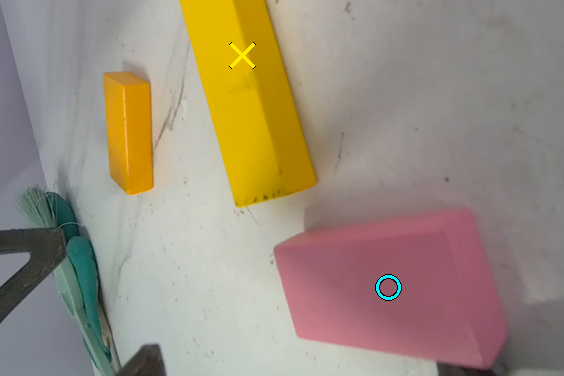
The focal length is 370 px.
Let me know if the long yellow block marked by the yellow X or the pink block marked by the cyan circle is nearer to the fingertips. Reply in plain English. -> For the long yellow block marked by the yellow X versus the pink block marked by the cyan circle, the item nearer the tool tip is the pink block.
